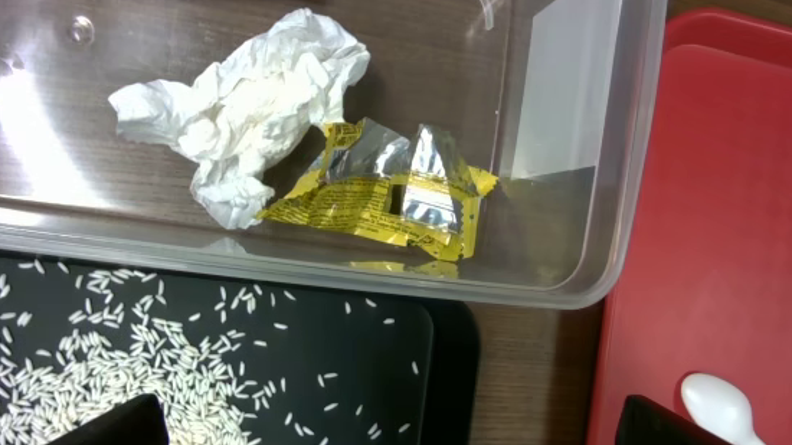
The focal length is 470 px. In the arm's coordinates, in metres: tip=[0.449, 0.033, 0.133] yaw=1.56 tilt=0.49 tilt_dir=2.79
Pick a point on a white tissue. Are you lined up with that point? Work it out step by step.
White tissue: pixel (232, 121)
Going straight down, the gripper lands at: (343, 323)
Gap right in the picture: about -0.049 m
Gap up in the picture: about 0.088 m
Picture right, in the arm's axes = (cos(yaw), sin(yaw)) = (cos(1.56), sin(1.56)) = (0.011, 1.000)
Picture up, in the arm's axes = (-sin(yaw), cos(yaw)) = (-1.000, 0.011)
Move = gap right * picture right + gap up * picture up = -0.049 * (0.011, 1.000) + 0.088 * (-1.000, 0.011) = (-0.089, -0.048) m
Goal = tip + move = (0.449, 0.033) + (-0.089, -0.048) = (0.360, -0.015) m
Distance to move = sqrt((-0.089)^2 + (-0.048)^2) = 0.101 m
Lined up (within 0.02 m)? 0.101 >= 0.02, so no
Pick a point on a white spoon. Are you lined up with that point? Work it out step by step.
White spoon: pixel (716, 402)
Going straight down, the gripper lands at: (343, 323)
Gap right in the picture: about 0.218 m
Gap up in the picture: about -0.051 m
Picture right, in the arm's axes = (cos(yaw), sin(yaw)) = (cos(1.56), sin(1.56)) = (0.011, 1.000)
Picture up, in the arm's axes = (-sin(yaw), cos(yaw)) = (-1.000, 0.011)
Move = gap right * picture right + gap up * picture up = 0.218 * (0.011, 1.000) + (-0.051) * (-1.000, 0.011) = (0.053, 0.217) m
Goal = tip + move = (0.449, 0.033) + (0.053, 0.217) = (0.502, 0.250) m
Distance to move = sqrt(0.053^2 + 0.217^2) = 0.223 m
Lined up (within 0.02 m)? 0.223 >= 0.02, so no
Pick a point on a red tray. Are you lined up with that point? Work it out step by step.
Red tray: pixel (732, 303)
Going straight down, the gripper lands at: (343, 323)
Gap right in the picture: about 0.234 m
Gap up in the picture: about 0.008 m
Picture right, in the arm's axes = (cos(yaw), sin(yaw)) = (cos(1.56), sin(1.56)) = (0.011, 1.000)
Picture up, in the arm's axes = (-sin(yaw), cos(yaw)) = (-1.000, 0.011)
Move = gap right * picture right + gap up * picture up = 0.234 * (0.011, 1.000) + 0.008 * (-1.000, 0.011) = (-0.005, 0.234) m
Goal = tip + move = (0.449, 0.033) + (-0.005, 0.234) = (0.444, 0.267) m
Distance to move = sqrt((-0.005)^2 + 0.234^2) = 0.234 m
Lined up (within 0.02 m)? 0.234 >= 0.02, so no
